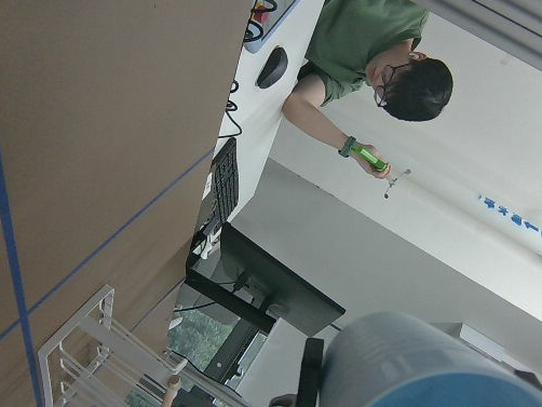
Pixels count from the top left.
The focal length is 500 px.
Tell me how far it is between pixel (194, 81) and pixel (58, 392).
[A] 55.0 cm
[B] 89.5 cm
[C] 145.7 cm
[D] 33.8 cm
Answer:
[A] 55.0 cm
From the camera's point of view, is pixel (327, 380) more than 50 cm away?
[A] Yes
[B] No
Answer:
[B] No
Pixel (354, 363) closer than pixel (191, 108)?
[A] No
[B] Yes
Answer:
[B] Yes
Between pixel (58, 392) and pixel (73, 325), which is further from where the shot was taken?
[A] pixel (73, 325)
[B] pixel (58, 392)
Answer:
[B] pixel (58, 392)
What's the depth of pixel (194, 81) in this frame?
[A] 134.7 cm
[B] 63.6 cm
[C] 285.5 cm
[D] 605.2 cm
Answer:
[B] 63.6 cm
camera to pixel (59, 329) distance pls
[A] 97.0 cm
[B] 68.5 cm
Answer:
[B] 68.5 cm
